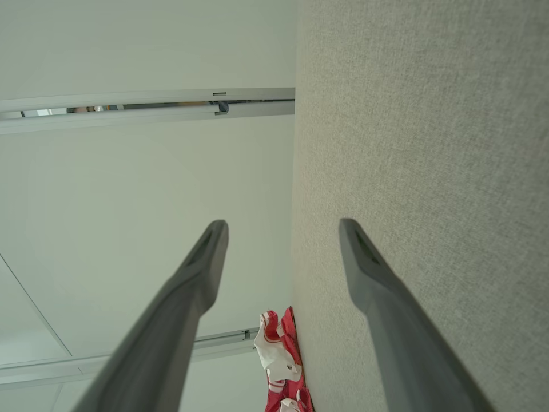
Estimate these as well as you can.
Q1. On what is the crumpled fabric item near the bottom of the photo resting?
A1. On the beige textured surface

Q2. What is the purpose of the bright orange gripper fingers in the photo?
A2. The gripper fingers are grey, not orange; they grasp objects

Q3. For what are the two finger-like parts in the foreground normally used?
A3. Gripping and picking up objects

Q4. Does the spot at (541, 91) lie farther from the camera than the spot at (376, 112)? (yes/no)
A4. no

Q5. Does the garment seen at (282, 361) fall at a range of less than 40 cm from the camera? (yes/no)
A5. no

